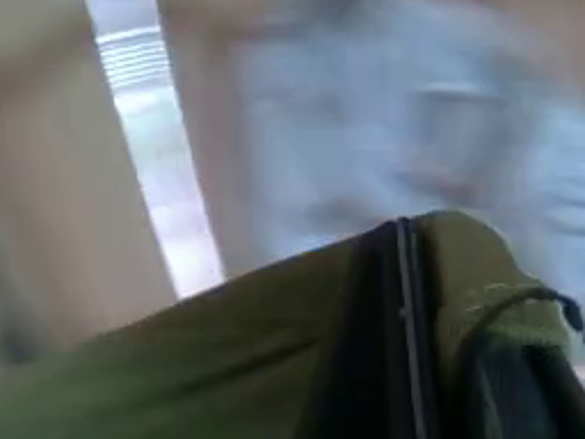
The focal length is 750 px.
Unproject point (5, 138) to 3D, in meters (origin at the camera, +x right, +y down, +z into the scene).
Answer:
(-0.209, -0.059, 0.582)

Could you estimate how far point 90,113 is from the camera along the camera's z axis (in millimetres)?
580

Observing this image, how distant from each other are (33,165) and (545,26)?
1.489 feet

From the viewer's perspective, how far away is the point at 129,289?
0.69m

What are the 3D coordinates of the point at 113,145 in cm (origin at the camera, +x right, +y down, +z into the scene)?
(-13.5, -5.6, 59.9)

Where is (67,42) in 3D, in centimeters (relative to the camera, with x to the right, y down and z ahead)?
(-15.3, -12.2, 54.7)

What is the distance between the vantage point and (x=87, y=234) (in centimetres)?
64.2

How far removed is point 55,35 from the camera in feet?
1.78

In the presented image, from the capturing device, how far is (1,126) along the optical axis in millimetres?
575

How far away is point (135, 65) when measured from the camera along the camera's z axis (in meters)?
0.57

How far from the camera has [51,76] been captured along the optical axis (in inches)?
22.03

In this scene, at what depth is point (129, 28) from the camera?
0.56 m

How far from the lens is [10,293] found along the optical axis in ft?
2.20
